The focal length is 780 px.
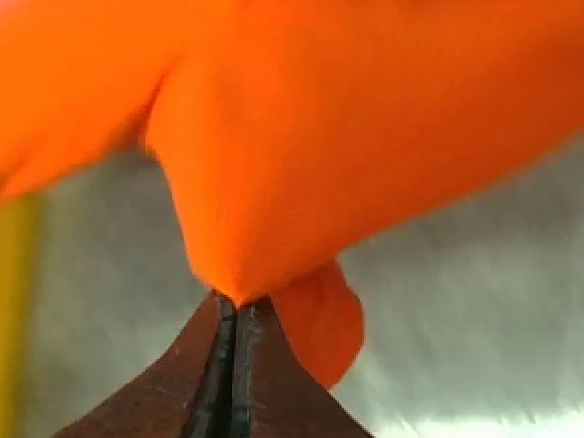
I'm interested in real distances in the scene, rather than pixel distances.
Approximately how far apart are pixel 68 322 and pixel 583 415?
447 mm

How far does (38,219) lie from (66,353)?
0.153 metres

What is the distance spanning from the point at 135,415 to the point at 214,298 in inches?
2.11

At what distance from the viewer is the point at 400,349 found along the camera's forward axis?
44.2 cm

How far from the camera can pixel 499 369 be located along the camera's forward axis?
1.311 feet

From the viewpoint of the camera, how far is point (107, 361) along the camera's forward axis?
2.035 feet

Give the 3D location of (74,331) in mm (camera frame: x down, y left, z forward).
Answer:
(96, 186, 660)

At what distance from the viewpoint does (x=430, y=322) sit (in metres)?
0.433

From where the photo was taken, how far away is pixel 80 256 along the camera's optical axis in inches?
26.82

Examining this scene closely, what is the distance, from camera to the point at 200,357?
0.352 feet

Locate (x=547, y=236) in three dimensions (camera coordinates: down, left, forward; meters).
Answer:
(0.009, -0.130, 0.400)

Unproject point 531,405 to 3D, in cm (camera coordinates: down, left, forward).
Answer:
(9.1, -11.7, 38.4)

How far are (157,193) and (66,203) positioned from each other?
0.136 meters

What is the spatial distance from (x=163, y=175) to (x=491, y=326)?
31.5cm

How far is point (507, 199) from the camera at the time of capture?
420mm

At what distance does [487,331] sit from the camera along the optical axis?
40.9 cm

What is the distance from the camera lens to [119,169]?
0.672 metres

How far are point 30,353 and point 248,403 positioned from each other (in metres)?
0.660
